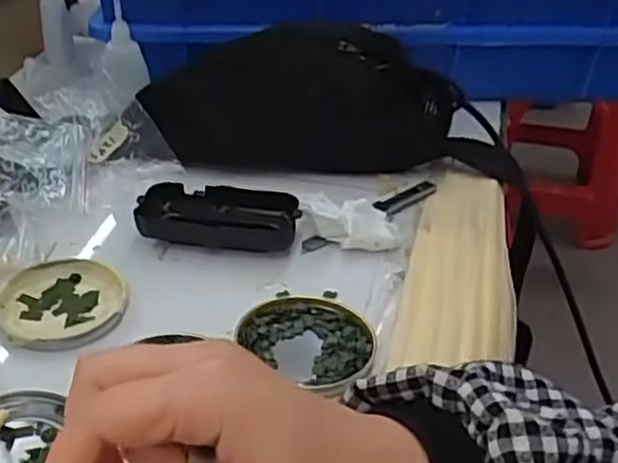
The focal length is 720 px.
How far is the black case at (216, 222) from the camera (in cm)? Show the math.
Edges: (134, 208), (296, 227)
Actual size ~ 11.5 cm
Size in pixels = sqrt((296 - 134)**2 + (227 - 208)**2) = 163 px
Depth = focal length * actual size / size in pixels = 720 * 11.5 / 163 = 50.8 cm
